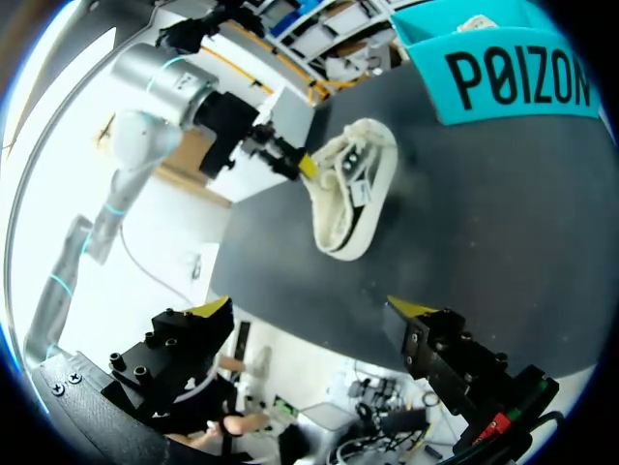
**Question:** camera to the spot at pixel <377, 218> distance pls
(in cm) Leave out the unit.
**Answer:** 30.3

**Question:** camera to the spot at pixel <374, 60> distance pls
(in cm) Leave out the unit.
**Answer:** 123.4

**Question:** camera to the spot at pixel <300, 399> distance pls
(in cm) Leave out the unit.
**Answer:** 100.9

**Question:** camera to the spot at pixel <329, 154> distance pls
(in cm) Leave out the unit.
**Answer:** 31.5

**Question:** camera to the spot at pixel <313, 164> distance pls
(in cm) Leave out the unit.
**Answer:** 30.9

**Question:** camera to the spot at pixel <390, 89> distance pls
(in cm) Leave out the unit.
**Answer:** 39.2

